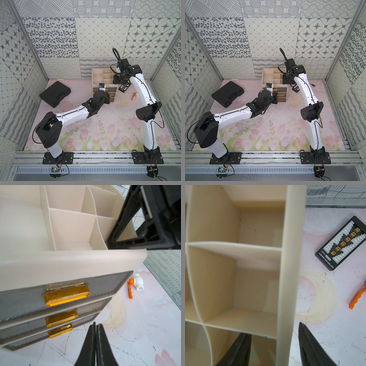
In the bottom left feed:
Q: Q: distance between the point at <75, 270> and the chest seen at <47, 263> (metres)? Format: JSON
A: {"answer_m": 0.026}
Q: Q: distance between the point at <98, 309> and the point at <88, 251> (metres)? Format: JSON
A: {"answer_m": 0.165}
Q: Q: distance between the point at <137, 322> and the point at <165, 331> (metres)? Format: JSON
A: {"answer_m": 0.109}
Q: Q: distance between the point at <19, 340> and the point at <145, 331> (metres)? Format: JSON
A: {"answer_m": 0.352}
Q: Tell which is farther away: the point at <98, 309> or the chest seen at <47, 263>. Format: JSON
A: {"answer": "point at <98, 309>"}
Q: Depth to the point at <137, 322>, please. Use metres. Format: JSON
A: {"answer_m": 0.352}
